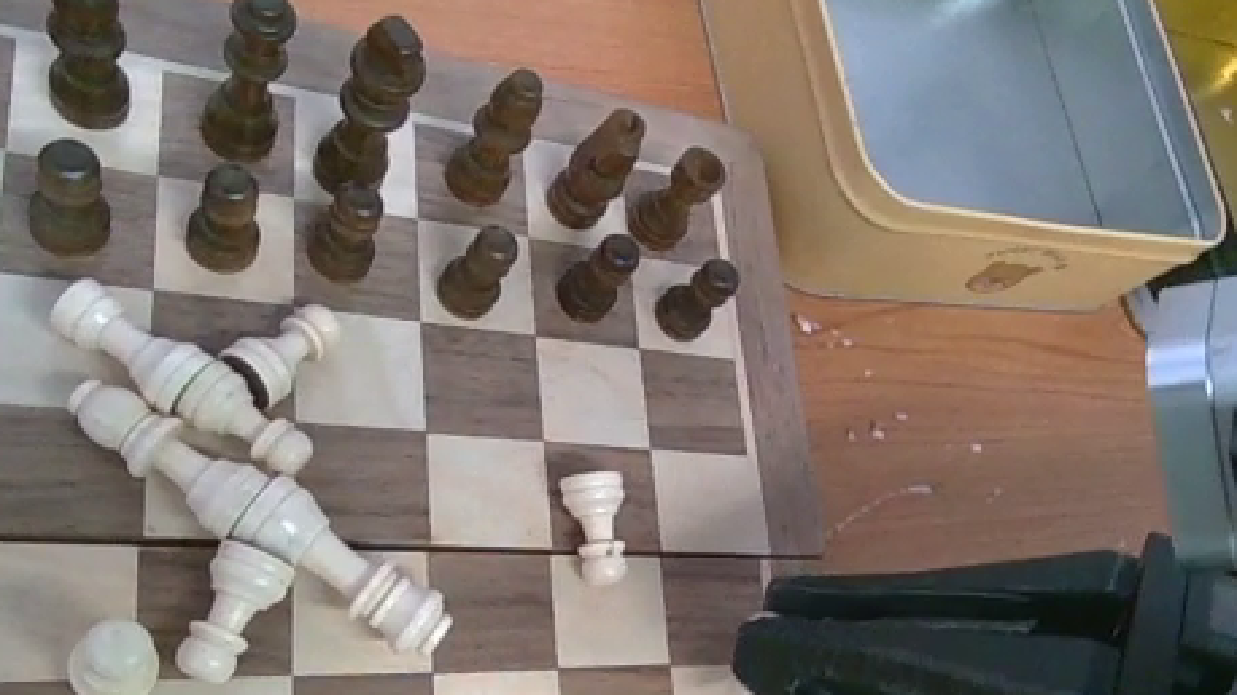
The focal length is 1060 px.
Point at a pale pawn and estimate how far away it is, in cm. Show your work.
Position in the image: (189, 383)
Opposite edges: (56, 301), (307, 459)
Span in pixels = √((307 - 56)² + (459 - 301)²) = 297 px
Physical span ≈ 5.9 cm
Depth = focal length × physical span / span in pixels = 1060 × 5.9 / 297 = 21.1 cm
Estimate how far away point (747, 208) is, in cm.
32.8
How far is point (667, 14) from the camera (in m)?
0.37
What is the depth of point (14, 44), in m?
0.24
